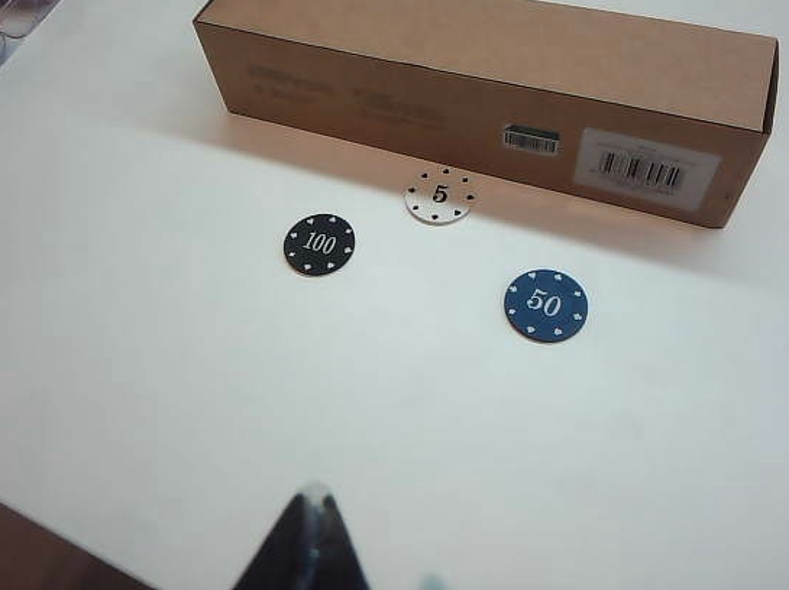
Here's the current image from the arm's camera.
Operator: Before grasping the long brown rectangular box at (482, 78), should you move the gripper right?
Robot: Yes
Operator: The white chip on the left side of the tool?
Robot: No
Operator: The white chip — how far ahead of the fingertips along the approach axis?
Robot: Roughly 25.5 cm
